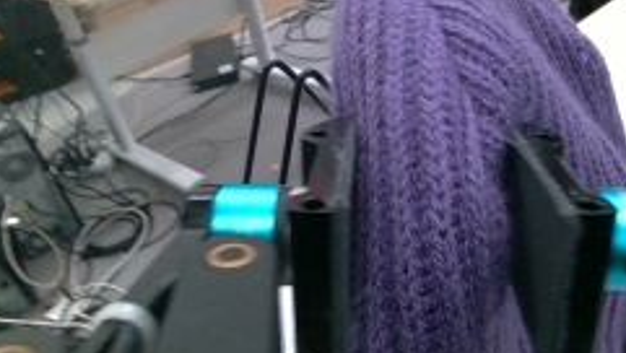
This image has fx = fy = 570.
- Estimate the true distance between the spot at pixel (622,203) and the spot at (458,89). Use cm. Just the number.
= 3.7
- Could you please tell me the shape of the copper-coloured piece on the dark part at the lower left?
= A round ring
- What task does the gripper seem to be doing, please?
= Grasping a knitted item
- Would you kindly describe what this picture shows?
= A black gripper with bright blue parts has its jaws on either side of a purple knitted item, with tangled cables on a grey floor in the background.
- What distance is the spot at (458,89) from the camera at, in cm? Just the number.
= 10.4
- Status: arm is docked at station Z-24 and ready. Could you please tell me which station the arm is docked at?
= Station Z-24
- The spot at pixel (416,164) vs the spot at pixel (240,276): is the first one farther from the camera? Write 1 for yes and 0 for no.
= 1
